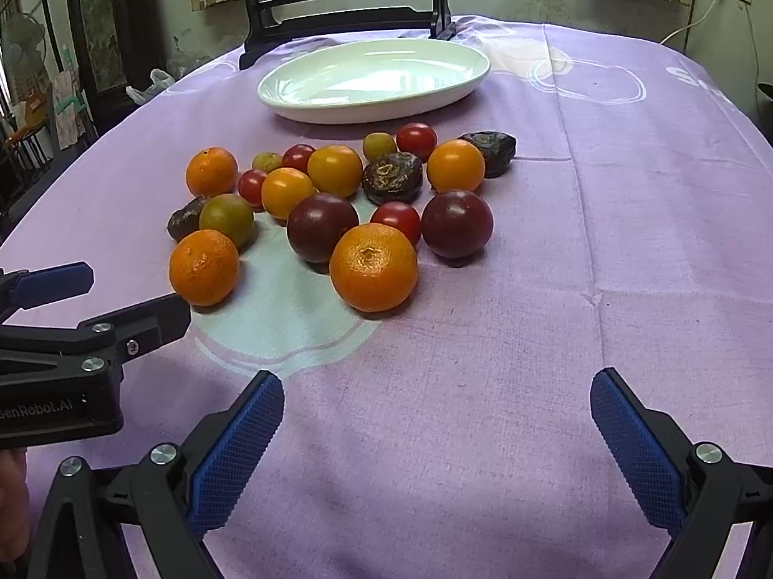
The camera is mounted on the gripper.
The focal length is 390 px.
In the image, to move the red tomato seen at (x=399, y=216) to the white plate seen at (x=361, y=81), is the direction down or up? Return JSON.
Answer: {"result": "up"}
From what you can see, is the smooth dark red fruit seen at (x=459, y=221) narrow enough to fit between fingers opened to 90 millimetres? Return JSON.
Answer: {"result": true}
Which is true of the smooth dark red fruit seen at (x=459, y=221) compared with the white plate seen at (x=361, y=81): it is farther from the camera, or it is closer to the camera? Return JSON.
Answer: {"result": "closer"}
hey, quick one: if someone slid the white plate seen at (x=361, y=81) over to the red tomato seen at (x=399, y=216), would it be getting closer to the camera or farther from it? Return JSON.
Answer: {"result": "closer"}
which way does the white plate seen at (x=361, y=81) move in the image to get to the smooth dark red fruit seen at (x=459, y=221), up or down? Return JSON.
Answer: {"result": "down"}
